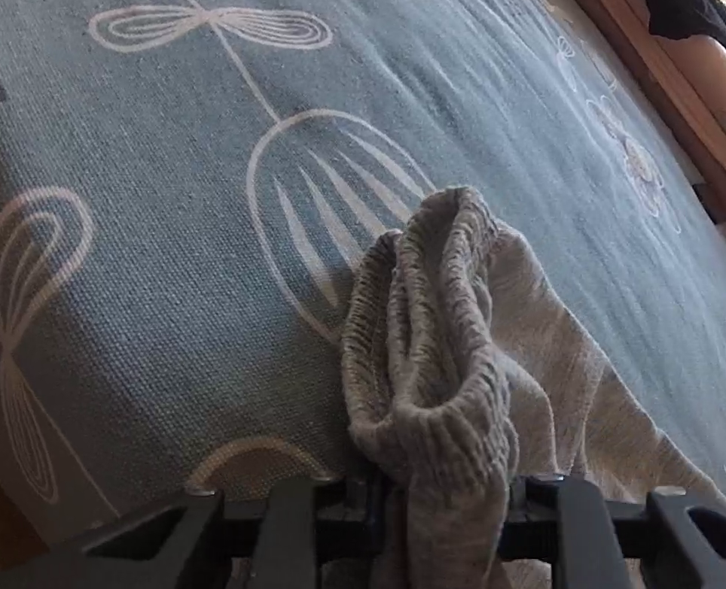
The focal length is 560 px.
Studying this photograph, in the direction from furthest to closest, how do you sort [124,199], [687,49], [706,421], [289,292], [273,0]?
[687,49], [706,421], [273,0], [289,292], [124,199]

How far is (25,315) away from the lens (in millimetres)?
124

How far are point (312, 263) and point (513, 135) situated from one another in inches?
8.17

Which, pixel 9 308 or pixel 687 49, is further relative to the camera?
pixel 687 49

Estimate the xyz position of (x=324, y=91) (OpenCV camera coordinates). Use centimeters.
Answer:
(-1.7, -8.5, 22.5)

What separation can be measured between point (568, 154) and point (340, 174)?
0.246 m

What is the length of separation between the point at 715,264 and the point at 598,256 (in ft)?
1.298

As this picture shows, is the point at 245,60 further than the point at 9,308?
Yes

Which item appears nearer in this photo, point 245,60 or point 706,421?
point 245,60

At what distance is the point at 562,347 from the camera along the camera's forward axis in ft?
0.637

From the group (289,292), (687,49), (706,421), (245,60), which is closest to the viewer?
(289,292)

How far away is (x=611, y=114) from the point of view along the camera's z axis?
55.2 centimetres

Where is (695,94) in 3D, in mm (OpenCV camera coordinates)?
(592, -378, 848)

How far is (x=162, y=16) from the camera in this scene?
0.606 ft

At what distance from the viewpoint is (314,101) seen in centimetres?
21.7

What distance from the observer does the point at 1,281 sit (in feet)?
0.410

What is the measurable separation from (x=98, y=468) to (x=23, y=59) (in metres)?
0.122

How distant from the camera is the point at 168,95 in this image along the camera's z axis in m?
0.173

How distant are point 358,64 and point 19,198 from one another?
0.172 m

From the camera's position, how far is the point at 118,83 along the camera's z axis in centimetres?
16.1

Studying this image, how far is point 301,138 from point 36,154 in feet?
0.330

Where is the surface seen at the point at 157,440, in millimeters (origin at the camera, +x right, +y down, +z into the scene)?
(-50, 34, 124)

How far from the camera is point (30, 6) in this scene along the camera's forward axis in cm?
14.7
